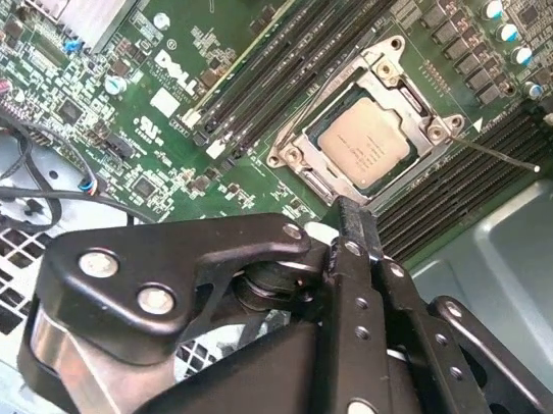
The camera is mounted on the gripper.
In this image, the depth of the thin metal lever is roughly two hundred forty millimetres.
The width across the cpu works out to forty-four millimetres.
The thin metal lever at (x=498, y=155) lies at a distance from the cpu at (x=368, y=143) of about seventy-eight millimetres.
